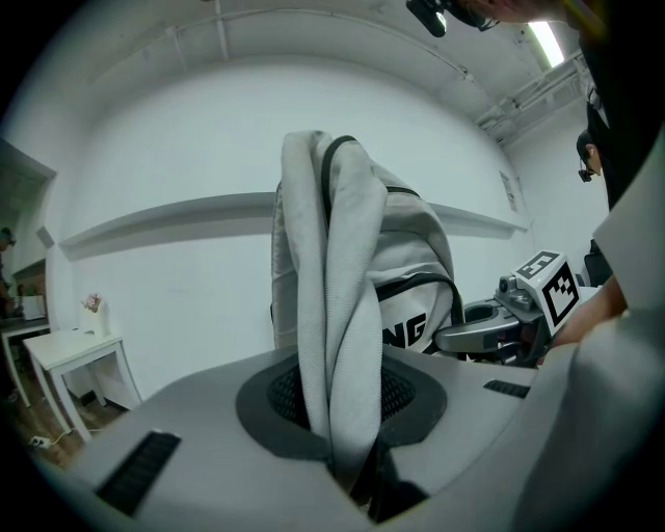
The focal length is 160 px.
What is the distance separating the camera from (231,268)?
2.343ft

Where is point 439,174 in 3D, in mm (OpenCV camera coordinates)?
(777, -672, 927)

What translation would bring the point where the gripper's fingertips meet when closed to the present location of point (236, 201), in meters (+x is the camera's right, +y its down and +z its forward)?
(-0.445, -0.345, 0.505)

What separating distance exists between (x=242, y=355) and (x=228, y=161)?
38.70 inches

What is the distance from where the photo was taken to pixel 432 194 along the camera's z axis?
877 mm

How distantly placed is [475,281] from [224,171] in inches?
80.11

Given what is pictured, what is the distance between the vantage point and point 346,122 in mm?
762

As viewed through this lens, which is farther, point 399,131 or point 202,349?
point 399,131

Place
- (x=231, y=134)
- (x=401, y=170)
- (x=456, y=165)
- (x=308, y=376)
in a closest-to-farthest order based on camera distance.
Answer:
(x=308, y=376)
(x=231, y=134)
(x=401, y=170)
(x=456, y=165)

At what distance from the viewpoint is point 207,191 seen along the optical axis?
55.9 cm

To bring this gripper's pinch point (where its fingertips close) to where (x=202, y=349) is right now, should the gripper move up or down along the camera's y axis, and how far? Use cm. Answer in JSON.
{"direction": "down", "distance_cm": 39.7}

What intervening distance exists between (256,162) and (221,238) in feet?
1.370

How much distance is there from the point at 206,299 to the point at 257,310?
0.908 feet

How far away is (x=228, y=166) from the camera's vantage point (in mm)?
590

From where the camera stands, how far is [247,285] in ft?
2.399

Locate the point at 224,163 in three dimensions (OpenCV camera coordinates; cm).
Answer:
(-51.8, -48.9, 58.6)

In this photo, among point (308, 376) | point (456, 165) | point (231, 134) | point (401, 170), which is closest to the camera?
point (308, 376)

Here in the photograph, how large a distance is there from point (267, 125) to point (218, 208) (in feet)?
1.729

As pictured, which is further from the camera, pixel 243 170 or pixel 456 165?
pixel 456 165

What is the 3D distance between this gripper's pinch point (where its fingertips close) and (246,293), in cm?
76.5

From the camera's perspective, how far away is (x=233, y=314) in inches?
27.49

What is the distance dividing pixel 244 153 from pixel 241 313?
80.1 centimetres

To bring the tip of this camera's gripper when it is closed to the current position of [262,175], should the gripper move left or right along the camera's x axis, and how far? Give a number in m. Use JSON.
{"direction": "left", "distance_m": 0.335}

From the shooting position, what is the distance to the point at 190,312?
633 millimetres

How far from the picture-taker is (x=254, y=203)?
2.155 ft

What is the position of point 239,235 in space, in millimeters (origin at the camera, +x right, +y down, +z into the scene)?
(-485, -156, 736)

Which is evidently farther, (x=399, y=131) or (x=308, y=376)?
(x=399, y=131)
